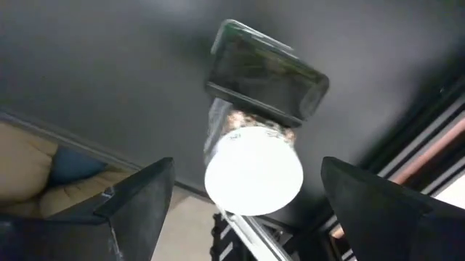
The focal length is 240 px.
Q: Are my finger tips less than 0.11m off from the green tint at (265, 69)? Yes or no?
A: Yes
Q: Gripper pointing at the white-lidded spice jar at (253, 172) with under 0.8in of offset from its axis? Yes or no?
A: Yes
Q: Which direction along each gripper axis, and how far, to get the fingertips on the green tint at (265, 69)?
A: It's 7mm to the right, 42mm up and 26mm forward.
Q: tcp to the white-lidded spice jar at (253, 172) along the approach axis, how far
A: The white-lidded spice jar at (253, 172) is 13mm ahead.
